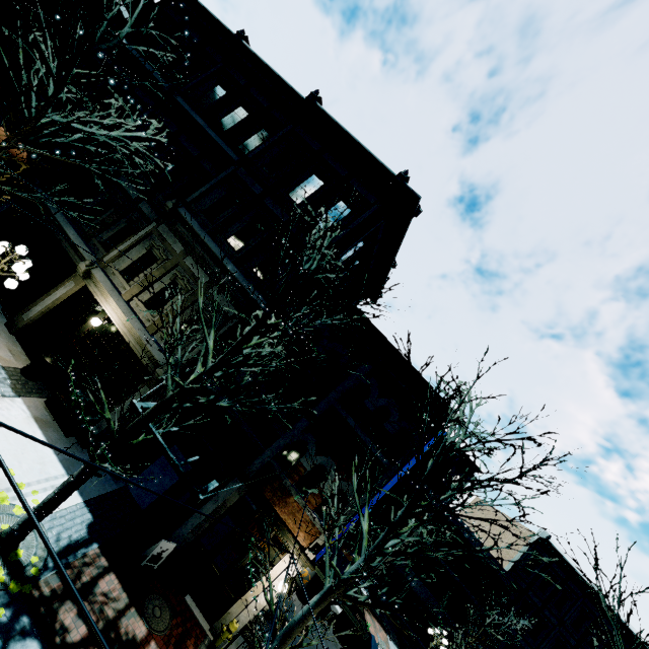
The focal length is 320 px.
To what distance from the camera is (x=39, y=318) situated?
1168 centimetres

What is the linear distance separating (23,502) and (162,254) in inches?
447

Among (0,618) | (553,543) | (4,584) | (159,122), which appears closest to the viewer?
(0,618)

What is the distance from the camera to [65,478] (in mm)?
9062

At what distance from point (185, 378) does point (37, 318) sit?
585 cm

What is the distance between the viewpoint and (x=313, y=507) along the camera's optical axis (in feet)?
33.5

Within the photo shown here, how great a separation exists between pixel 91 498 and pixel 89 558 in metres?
1.75

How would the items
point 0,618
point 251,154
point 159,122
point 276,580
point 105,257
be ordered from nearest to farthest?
point 0,618 < point 276,580 < point 105,257 < point 251,154 < point 159,122

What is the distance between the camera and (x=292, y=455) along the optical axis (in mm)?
10750

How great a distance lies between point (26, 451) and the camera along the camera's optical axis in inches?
340

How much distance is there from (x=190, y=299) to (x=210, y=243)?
2169 mm

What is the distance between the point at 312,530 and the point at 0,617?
698 centimetres

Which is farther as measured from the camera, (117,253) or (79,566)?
(117,253)

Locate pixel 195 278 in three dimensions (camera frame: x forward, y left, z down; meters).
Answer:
(11.73, 4.67, -1.67)

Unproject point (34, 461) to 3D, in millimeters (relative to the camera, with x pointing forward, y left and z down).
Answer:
(8625, 7695, 3652)

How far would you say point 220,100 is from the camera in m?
14.1

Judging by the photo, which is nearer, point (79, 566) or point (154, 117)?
point (79, 566)

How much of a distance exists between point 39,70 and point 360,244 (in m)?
16.5

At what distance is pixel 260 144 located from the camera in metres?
13.1

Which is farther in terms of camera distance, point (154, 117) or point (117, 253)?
point (154, 117)

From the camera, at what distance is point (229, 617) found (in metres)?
9.54

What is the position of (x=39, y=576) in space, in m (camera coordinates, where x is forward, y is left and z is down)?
(6.79, 5.98, 5.28)

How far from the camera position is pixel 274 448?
10.5m
